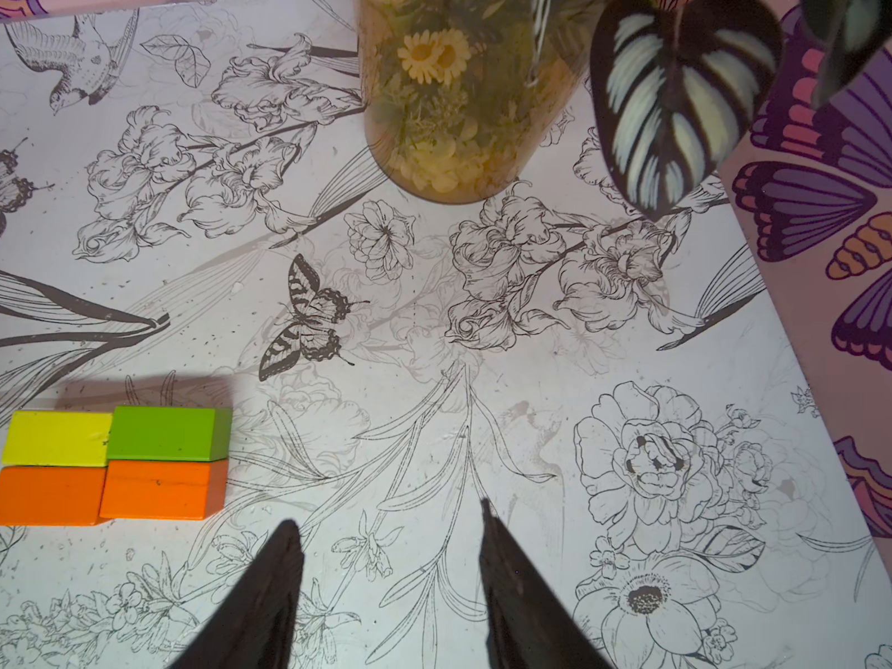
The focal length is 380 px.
In this wrist-cam shot, is the green brick at <151, 433> on the left or the right side of the fingers?
Answer: left
State the lateral offset of the orange brick at <159, 491> with respect to the gripper tips.
Answer: 13.6 centimeters to the left
